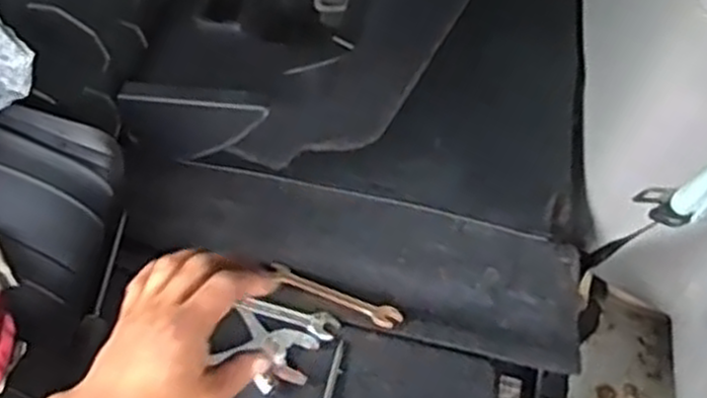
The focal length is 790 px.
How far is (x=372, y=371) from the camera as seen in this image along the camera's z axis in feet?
2.337

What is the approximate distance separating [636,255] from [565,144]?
14.0 centimetres

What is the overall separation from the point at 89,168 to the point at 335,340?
268mm

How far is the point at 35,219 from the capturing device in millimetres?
604

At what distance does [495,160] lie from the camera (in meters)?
0.881

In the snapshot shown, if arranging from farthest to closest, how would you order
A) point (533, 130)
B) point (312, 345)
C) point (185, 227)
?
point (533, 130), point (185, 227), point (312, 345)

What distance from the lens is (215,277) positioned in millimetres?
518

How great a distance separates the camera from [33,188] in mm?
613

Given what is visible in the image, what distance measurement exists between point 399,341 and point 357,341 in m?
0.039

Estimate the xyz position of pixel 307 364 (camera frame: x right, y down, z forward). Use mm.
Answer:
(-42, 147, 703)

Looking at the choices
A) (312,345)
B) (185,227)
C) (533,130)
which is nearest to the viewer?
(312,345)

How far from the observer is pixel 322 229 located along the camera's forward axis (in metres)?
0.810

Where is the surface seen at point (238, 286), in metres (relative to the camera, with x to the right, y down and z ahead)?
(-0.077, 0.058, 0.522)

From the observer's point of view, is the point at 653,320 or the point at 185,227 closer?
the point at 185,227

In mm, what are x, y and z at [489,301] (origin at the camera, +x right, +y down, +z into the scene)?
(128, 98, 784)

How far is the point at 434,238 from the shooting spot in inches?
31.87

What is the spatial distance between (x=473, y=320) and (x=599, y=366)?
0.627 feet

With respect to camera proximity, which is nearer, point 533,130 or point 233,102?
point 233,102

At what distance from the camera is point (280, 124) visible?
2.748ft

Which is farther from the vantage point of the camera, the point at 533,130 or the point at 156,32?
the point at 533,130

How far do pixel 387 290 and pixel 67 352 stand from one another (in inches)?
12.14

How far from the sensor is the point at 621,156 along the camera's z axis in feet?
2.739

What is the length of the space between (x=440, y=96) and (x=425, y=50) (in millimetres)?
69
